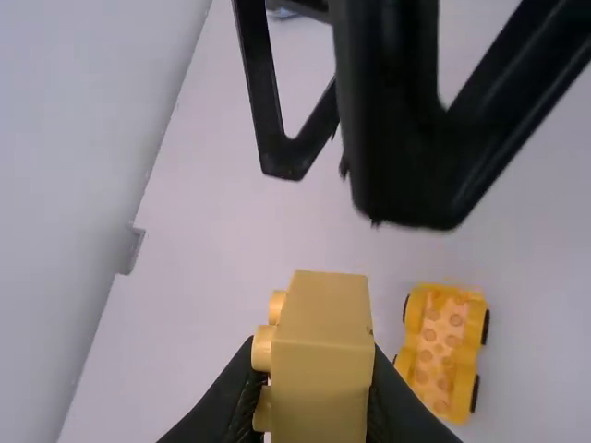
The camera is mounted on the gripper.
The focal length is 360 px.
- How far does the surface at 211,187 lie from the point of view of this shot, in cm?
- 46.6 cm.
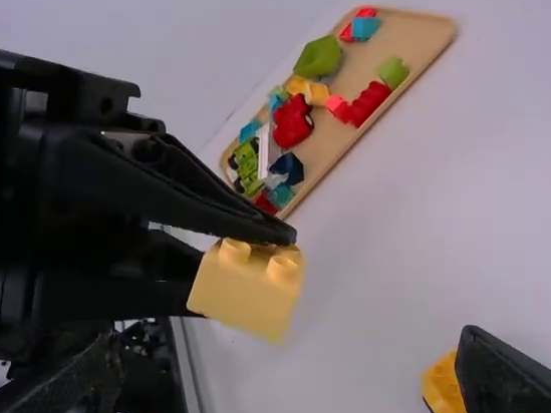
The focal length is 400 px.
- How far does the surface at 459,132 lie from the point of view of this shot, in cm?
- 40.8 cm.
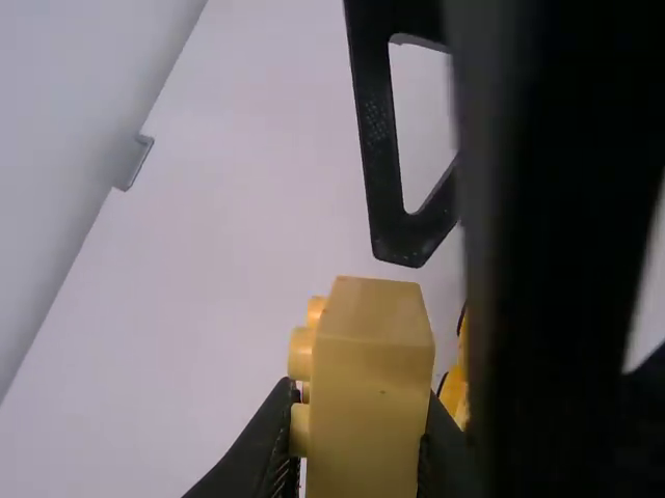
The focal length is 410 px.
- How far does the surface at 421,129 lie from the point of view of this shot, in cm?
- 30.9 cm.
